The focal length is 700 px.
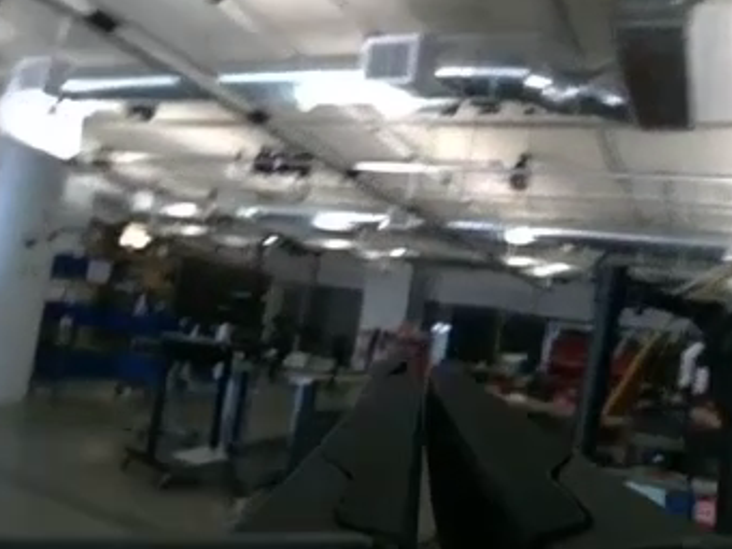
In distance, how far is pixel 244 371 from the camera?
4.609m

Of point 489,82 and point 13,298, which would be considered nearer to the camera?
point 489,82

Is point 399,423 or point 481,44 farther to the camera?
point 481,44

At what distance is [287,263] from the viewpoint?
5155 millimetres

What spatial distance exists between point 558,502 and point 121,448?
180.19 inches

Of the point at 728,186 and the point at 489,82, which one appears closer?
the point at 489,82

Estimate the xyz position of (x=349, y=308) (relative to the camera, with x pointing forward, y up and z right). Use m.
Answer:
(5.025, -0.248, -0.118)

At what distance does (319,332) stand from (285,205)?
39.60 inches

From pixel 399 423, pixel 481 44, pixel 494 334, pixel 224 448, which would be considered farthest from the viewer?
pixel 494 334

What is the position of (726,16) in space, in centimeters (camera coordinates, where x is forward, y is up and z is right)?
(294.1, 109.7, 153.0)

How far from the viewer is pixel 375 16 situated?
11.539ft

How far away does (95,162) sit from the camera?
16.877ft

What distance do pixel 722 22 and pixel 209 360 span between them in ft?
11.256

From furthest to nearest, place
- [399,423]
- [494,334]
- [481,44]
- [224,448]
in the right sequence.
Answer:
1. [494,334]
2. [224,448]
3. [481,44]
4. [399,423]

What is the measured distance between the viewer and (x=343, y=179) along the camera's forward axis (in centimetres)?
509.1

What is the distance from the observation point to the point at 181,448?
14.184 ft

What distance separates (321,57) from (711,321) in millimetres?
3487

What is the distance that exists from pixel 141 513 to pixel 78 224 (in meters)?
2.605

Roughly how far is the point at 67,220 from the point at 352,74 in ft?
8.276

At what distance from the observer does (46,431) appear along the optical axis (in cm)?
440.5

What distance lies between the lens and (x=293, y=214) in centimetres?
520.5

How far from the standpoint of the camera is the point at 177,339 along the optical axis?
14.851 ft

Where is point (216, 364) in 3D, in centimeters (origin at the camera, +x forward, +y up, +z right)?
(458.3, -59.5, -98.5)
